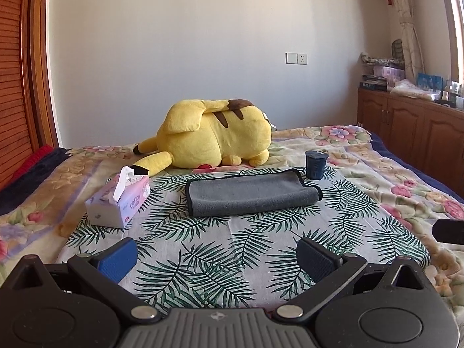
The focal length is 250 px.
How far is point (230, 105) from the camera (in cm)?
76.1
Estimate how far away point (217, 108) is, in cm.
75.8
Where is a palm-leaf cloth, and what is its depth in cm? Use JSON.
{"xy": [216, 261], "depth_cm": 35.9}
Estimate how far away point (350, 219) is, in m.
0.435
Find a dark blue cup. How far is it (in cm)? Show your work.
Position in the image: (315, 165)
Edges: (316, 150), (316, 180)
Size in the image = 180 - 150 = 30 px
True size ~ 7.9 cm
Distance from the camera = focal length * true size / size in the image = 250 * 7.9 / 30 = 65.8 cm
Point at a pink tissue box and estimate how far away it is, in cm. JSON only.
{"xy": [118, 198], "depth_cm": 42.7}
